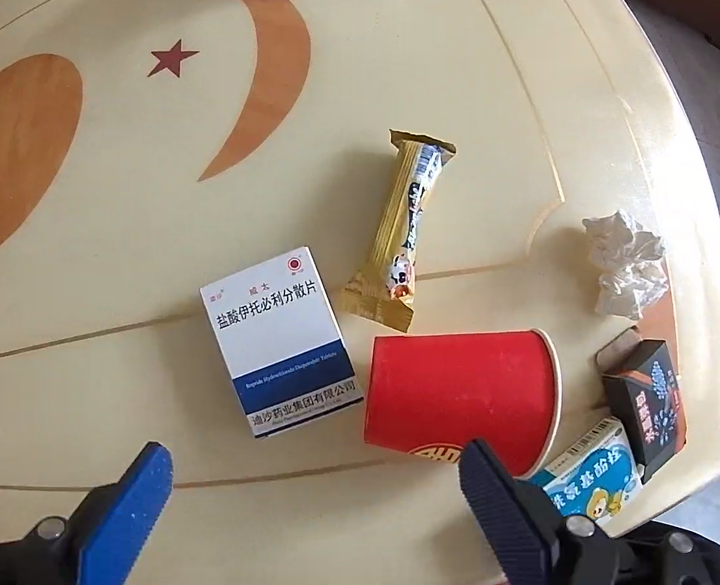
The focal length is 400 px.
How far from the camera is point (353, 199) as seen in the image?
0.753 feet

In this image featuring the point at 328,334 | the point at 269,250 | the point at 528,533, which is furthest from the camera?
the point at 269,250

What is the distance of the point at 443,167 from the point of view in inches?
9.32

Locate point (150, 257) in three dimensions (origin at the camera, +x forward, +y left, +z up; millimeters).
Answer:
(215, 124, 24)

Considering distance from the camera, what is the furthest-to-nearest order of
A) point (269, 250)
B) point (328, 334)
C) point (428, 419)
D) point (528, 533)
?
point (269, 250), point (328, 334), point (428, 419), point (528, 533)

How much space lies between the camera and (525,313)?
232 mm

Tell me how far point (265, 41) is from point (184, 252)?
161 mm

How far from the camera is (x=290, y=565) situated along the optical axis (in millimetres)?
203

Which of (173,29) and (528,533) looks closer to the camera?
(528,533)

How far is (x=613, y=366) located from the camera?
23.2cm

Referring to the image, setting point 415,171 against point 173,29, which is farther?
point 173,29

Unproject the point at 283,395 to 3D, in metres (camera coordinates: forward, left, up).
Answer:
(0.193, 0.038, -0.052)

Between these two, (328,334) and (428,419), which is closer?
(428,419)

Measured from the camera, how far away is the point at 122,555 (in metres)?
0.065

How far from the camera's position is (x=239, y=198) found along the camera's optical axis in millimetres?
224

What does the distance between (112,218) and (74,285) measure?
0.050 meters

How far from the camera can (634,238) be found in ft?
0.648

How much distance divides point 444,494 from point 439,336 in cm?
10.5

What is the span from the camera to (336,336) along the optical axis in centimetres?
19.8

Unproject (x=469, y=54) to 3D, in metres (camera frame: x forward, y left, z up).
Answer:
(0.250, -0.083, 0.176)

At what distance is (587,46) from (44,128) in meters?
0.453

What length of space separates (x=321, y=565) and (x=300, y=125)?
27.4 cm

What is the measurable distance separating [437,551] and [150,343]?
221 mm
